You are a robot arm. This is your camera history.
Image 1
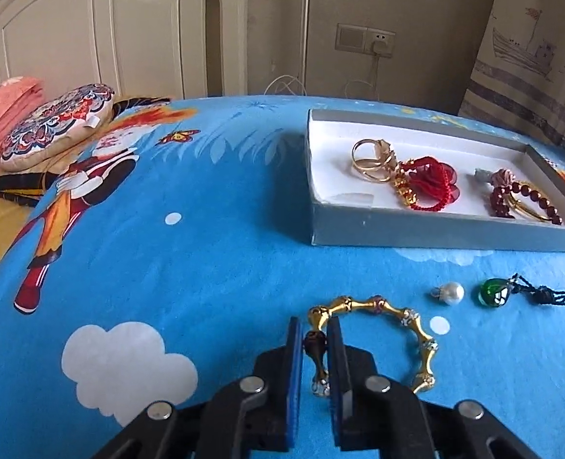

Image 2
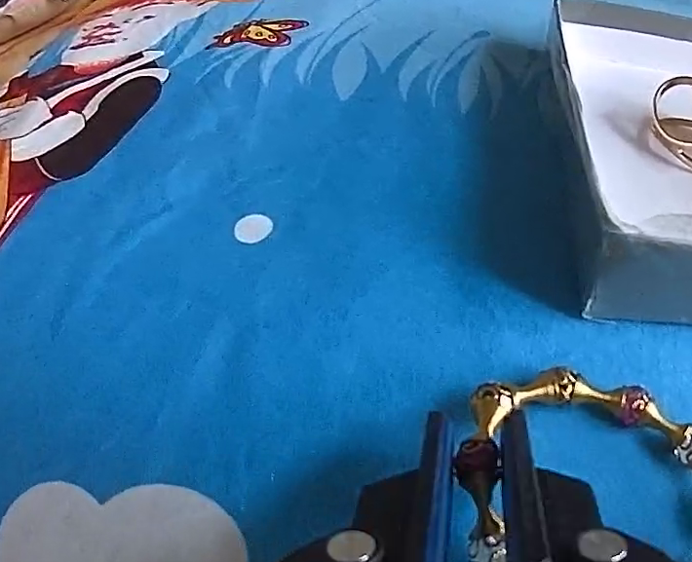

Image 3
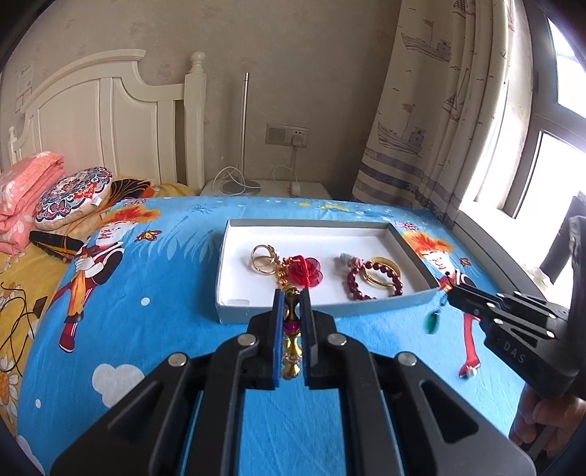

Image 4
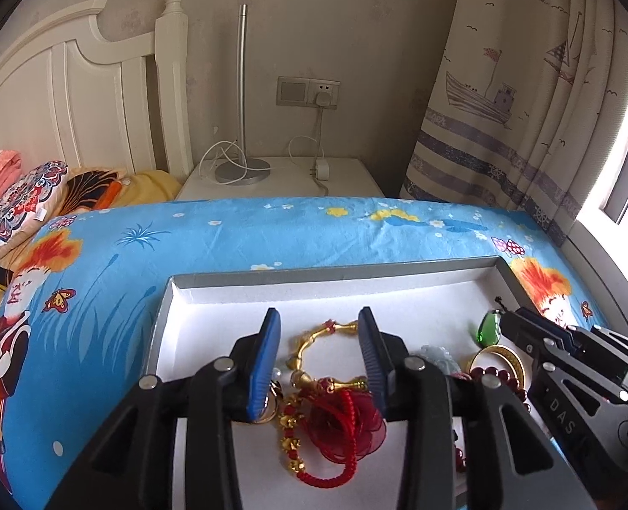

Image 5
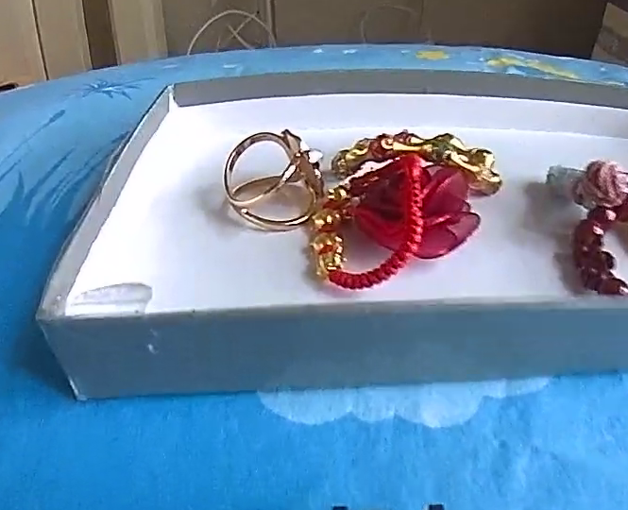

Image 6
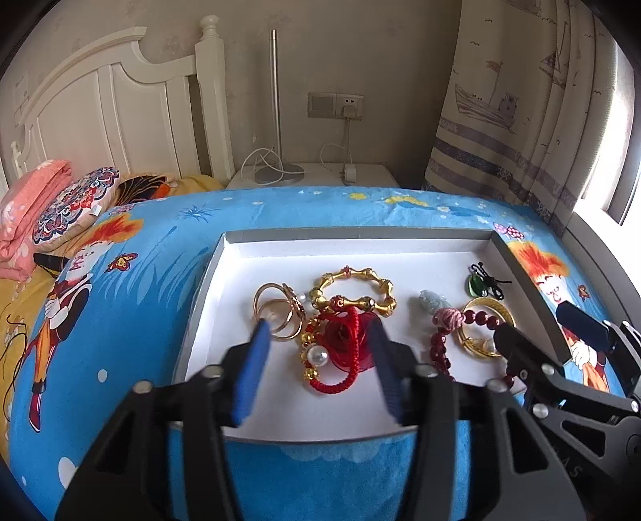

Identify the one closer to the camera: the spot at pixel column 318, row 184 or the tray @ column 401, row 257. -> tray @ column 401, row 257
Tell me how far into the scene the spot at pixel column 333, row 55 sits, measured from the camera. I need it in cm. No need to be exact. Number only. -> 56
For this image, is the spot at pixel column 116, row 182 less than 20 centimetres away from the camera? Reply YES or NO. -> NO
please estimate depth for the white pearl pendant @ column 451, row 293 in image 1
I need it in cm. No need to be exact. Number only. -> 15
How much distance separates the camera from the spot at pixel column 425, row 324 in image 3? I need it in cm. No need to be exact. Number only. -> 25
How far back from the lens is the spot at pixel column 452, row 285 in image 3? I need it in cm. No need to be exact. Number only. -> 32
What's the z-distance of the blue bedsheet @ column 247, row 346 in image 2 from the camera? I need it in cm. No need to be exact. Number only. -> 16
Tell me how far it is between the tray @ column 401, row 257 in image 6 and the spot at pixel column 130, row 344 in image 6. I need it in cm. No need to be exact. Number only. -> 27
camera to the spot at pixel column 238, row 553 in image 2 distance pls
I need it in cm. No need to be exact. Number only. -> 13
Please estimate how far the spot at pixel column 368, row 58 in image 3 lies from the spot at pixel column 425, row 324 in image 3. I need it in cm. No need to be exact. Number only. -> 102
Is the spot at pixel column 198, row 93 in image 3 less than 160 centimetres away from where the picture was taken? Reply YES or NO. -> YES
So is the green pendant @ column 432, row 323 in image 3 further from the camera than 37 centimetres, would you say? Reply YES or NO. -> NO
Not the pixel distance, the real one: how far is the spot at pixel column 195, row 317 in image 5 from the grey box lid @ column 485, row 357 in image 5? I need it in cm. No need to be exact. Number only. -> 8
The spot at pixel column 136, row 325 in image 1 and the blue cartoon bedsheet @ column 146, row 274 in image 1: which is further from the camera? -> blue cartoon bedsheet @ column 146, row 274 in image 1
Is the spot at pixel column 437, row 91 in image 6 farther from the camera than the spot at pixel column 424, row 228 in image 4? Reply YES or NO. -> YES
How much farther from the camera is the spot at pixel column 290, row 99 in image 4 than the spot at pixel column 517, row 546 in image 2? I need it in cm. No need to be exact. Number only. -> 57
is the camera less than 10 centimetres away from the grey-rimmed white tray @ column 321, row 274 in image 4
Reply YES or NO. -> NO
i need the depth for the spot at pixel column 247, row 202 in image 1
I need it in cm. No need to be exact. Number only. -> 23
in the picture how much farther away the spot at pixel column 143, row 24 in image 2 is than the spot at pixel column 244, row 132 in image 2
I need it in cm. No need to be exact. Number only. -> 7
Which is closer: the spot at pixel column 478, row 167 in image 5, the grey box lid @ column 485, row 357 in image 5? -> grey box lid @ column 485, row 357 in image 5
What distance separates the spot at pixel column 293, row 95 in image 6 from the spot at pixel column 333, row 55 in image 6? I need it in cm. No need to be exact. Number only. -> 19
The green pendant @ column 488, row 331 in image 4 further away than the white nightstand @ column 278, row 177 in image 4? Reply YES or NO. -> NO
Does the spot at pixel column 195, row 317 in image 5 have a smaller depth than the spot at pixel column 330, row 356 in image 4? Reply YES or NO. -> YES
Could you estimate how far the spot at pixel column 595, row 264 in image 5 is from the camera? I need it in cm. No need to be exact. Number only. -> 18
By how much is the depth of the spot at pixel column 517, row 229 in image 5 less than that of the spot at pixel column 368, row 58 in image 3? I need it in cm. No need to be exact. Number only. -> 48
